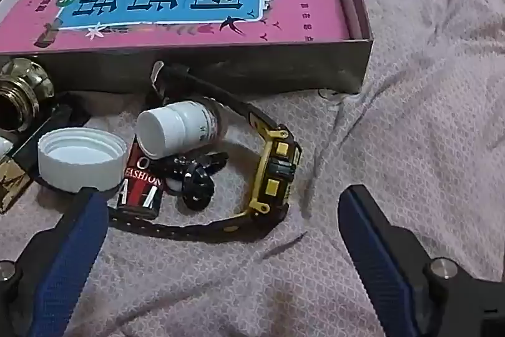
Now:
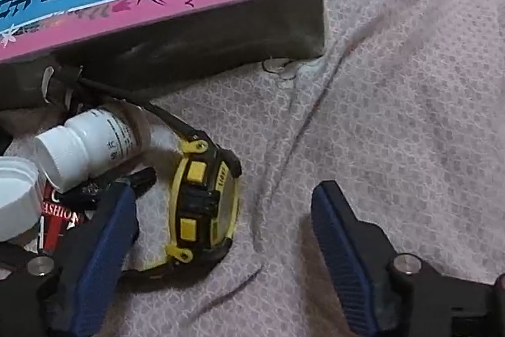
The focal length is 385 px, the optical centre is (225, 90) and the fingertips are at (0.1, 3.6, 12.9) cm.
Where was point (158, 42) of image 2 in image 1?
[238, 61]
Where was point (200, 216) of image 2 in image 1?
[282, 179]
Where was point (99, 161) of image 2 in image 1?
[192, 139]
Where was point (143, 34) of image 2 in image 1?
[227, 54]
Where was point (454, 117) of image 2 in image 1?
[448, 146]
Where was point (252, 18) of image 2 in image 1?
[313, 57]
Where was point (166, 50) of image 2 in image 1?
[245, 69]
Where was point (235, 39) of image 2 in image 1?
[299, 70]
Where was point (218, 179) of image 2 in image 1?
[295, 158]
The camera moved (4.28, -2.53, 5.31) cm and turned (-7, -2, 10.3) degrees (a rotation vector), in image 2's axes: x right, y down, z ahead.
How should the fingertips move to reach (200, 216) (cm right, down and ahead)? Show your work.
Same point in image 1: (282, 179)
Lens distortion: small
With the camera's turn undone = (282, 179) rotated by (7, 2, -10.3) degrees = (305, 119)
Disparity in x = 305 - 200 = 105 px
Pixels from centre = 305 - 225 = 80 px
Depth = (focal length * move right - pixels from centre * move ahead) / disparity = (385 * 4.28 - 80 * 5.31) / 105 = (1647.8 - 424.8) / 105 = 1223 / 105 = 11.6 cm
Right of the camera = (x - centre x) * depth / focal length = (200 - 225) * 11.6 / 385 = -0.8 cm
Down from the camera = (y - centre y) * depth / focal length = (216 - 90) * 11.6 / 385 = 3.8 cm
Offset = (right, down, depth) - fingertips = (-0.8, 3.8, 11.6) - (0.1, 3.6, 12.9) = (-0.9, 0.2, -1.3) cm
Would closing now pinch that exact spot? yes
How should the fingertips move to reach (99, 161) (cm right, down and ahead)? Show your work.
Same point in image 1: (192, 139)
Lens distortion: small
With the camera's turn undone = (192, 139) rotated by (7, 2, -10.3) degrees = (211, 96)
Disparity in x = 211 - 99 = 112 px
Pixels from centre = 211 - 225 = -14 px
Depth = (focal length * move right - pixels from centre * move ahead) / disparity = (385 * 4.28 - (-14) * 5.31) / 112 = (1647.8 - (-74.34)) / 112 = 1722.14 / 112 = 15.4 cm
Right of the camera ≈ -5.3 cm
Down from the camera ≈ 3.0 cm
Offset = (right, down, depth) - fingertips = (-5.3, 3.0, 15.4) - (0.1, 3.6, 12.9) = (-5.4, -0.6, 2.5) cm
Would closing now pinch that exact spot? no
